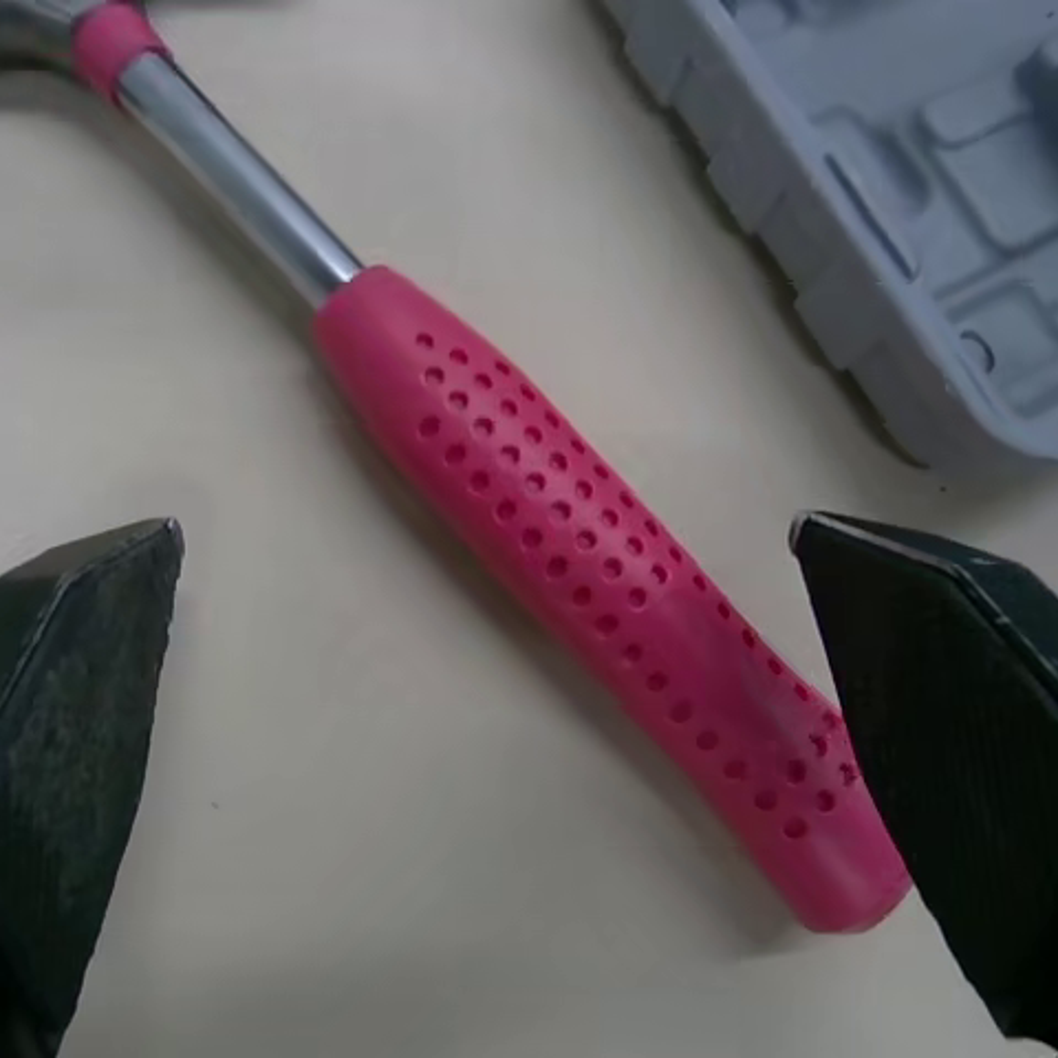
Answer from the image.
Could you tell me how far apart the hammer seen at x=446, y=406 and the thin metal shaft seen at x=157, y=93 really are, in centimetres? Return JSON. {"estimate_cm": 6.2}
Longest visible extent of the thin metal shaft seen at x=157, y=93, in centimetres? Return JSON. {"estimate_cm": 4.4}
